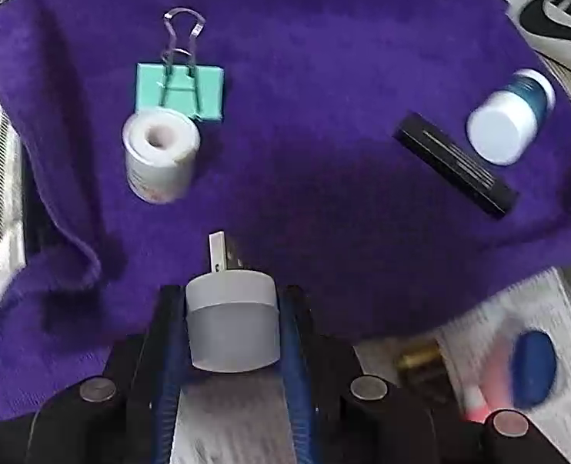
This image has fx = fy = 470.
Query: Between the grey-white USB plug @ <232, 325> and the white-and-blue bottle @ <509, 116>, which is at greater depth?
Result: The white-and-blue bottle.
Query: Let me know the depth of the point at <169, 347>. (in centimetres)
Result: 9.3 cm.
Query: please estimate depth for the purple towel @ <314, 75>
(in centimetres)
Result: 26.5 cm.
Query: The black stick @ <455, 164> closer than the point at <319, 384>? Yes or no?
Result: No.
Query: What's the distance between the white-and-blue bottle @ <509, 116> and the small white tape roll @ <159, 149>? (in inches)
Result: 7.6 in.
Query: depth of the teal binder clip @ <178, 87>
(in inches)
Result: 8.5 in.
